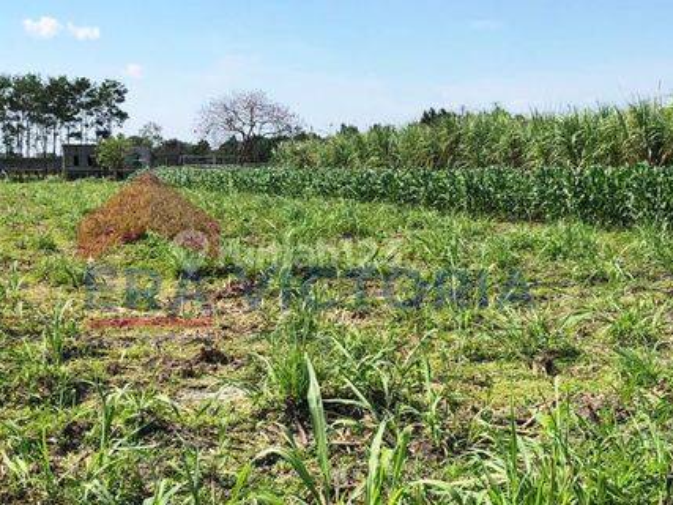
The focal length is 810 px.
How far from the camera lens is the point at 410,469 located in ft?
8.94

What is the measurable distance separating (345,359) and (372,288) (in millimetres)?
2595

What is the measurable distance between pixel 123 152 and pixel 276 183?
3376 centimetres

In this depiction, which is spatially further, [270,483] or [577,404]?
[577,404]

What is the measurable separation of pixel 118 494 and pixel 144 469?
27cm

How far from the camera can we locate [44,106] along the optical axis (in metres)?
73.4

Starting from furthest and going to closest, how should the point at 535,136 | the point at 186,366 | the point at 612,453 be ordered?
the point at 535,136 → the point at 186,366 → the point at 612,453

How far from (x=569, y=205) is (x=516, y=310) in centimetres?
738

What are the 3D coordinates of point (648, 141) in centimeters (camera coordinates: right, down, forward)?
(477, -170, 1280)

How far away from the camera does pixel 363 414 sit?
10.9ft

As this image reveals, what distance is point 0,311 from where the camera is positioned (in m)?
5.03

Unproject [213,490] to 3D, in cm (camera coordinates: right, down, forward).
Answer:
(-38, 73, 248)

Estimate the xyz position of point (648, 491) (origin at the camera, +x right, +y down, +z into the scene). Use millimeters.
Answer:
(850, 652, 2283)

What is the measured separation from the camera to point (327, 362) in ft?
12.0

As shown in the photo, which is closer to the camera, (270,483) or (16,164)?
(270,483)

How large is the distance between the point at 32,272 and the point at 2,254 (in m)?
1.78

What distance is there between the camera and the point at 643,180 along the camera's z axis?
1081 centimetres

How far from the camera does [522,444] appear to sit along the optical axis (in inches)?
95.4

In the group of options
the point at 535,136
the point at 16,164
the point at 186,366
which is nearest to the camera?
the point at 186,366

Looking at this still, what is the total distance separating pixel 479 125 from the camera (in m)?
17.4

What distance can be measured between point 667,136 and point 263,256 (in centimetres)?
783

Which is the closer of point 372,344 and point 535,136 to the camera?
point 372,344

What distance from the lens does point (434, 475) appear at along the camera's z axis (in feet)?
8.77
